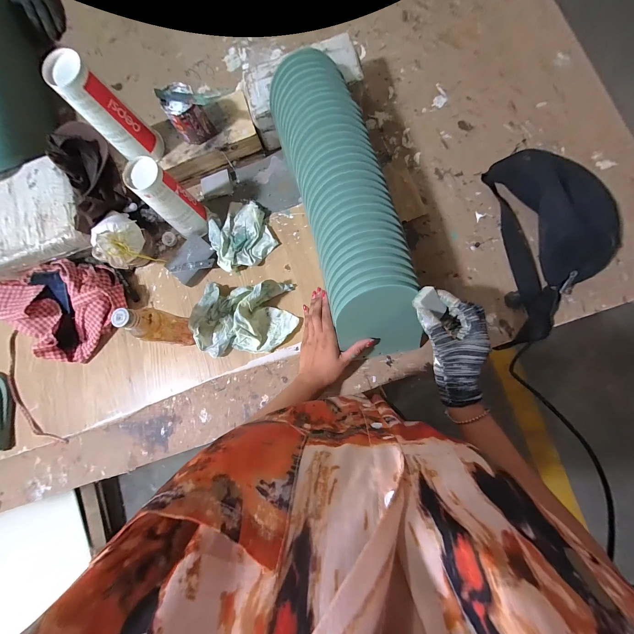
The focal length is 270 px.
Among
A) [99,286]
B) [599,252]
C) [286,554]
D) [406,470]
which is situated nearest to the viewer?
[286,554]

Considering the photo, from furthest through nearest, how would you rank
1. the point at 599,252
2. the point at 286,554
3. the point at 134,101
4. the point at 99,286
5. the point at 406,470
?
the point at 134,101 → the point at 99,286 → the point at 599,252 → the point at 406,470 → the point at 286,554

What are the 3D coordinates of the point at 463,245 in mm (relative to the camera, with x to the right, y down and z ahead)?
(293, -144, 536)

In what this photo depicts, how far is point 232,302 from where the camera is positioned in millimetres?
551

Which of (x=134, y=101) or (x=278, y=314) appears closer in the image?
(x=278, y=314)

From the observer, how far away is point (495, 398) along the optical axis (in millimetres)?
1291

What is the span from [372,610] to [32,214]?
0.821 m

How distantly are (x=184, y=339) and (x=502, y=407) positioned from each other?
1437 mm

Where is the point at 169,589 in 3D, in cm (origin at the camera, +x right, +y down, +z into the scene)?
(-7.0, 13.0, 12.7)

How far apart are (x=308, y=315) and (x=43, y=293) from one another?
0.577 meters

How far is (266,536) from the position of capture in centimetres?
14.5

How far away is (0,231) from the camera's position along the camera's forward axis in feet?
1.811

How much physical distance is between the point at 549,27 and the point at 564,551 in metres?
0.953

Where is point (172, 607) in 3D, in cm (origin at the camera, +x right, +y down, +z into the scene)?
(-6.6, 13.2, 12.1)

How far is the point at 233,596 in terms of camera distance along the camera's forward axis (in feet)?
0.426

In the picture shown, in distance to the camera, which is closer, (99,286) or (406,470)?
(406,470)

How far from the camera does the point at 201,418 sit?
0.534m

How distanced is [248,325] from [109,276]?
347 mm

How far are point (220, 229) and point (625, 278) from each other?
79.1 cm

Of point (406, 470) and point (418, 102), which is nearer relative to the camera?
point (406, 470)

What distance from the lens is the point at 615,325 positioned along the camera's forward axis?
1275 mm

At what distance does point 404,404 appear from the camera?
1257 mm

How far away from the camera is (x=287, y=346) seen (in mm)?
544
